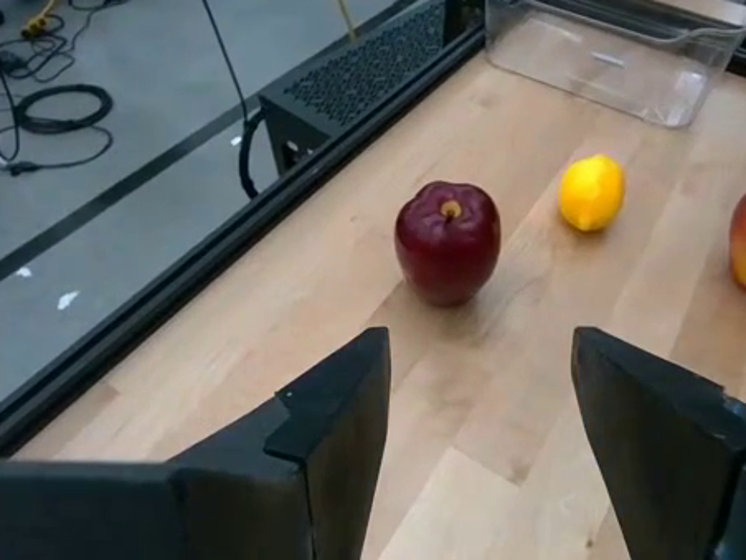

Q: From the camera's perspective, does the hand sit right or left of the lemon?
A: left
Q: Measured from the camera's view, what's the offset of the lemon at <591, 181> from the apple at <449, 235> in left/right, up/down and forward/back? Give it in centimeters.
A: right by 11.2 cm, then up by 4.7 cm, then forward by 8.4 cm
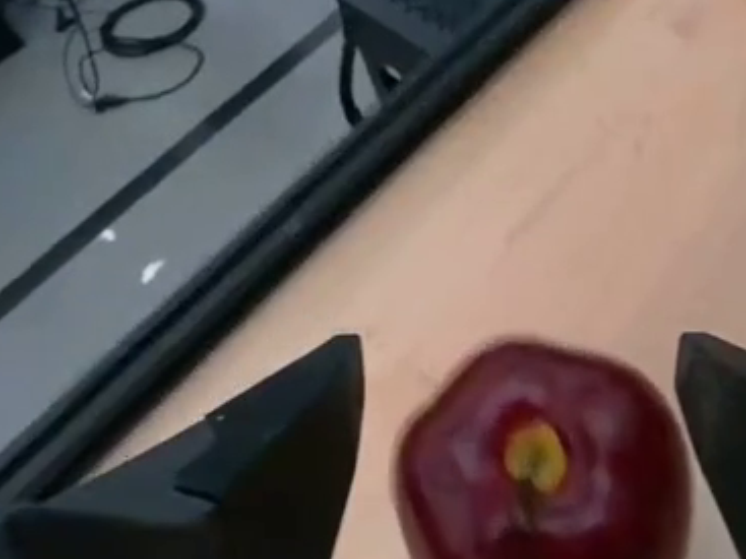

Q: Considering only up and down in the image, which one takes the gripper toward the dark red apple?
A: down
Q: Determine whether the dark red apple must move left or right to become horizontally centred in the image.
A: left
